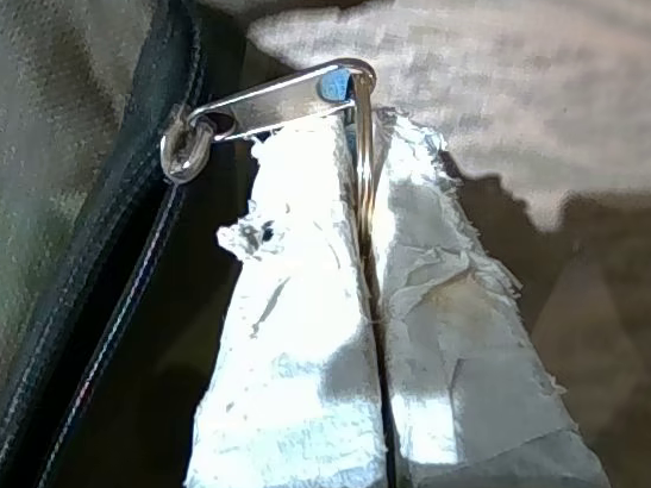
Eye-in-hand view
- Of the surface at (346, 388) and the surface at (179, 144), which has the smaller depth? Tell me briefly.
- Should be the surface at (346, 388).
- what is distance of the surface at (565, 440) to the camera
Tell me briefly.
- Approximately 7.7 cm.
- Compute the depth of the surface at (125, 99) in camera coordinates. Answer in a sentence.
- Its depth is about 12.4 cm.
- For the surface at (443, 102) and the surface at (131, 193), whose distance to the camera is larger? Answer in a sentence.
- The surface at (443, 102) is deeper.
- From this vantage point, how far off is the surface at (634, 32)? Tell me briefly.
- Close to 27.6 cm.
